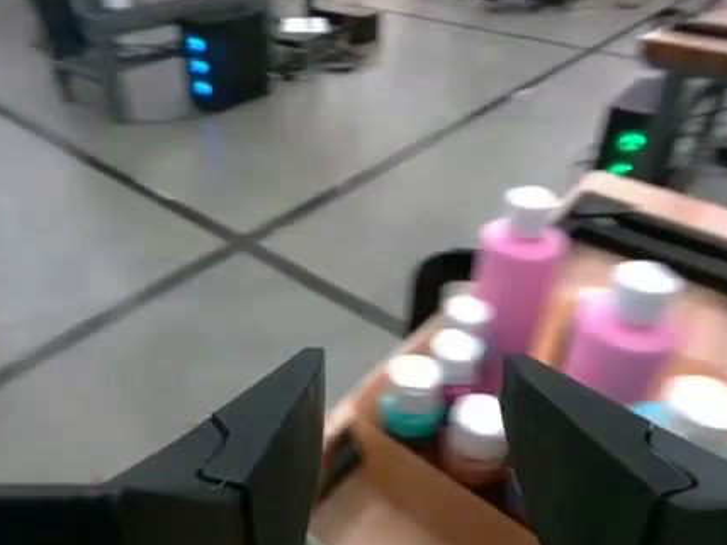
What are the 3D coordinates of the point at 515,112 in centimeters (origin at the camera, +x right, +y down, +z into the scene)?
(87.0, -91.3, 317.0)

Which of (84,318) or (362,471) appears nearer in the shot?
(362,471)

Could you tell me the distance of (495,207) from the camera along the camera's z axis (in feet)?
7.630

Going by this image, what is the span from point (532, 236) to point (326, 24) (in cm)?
387.7

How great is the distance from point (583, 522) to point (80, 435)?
5.060 ft

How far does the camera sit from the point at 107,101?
295.7 cm

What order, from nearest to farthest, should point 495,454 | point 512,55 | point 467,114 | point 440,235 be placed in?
point 495,454 < point 440,235 < point 467,114 < point 512,55

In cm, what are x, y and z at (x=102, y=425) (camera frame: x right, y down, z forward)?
(-67.2, 39.4, 140.0)

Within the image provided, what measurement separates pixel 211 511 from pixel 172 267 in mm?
2018

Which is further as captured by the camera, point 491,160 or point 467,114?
point 467,114

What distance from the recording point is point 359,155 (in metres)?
2.717

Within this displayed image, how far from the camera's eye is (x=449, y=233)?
216.1 cm

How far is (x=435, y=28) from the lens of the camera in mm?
4647

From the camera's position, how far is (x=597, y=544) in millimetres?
70

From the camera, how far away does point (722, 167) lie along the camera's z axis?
2.204 m

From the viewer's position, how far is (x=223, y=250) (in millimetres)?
2039

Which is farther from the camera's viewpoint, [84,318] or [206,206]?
[206,206]

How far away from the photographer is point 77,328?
169.2 centimetres

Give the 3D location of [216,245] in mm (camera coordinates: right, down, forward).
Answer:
(-550, -101, 2069)

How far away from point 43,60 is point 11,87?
1.673 feet

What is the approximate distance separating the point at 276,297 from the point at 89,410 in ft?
2.117

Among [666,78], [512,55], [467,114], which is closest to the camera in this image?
[666,78]
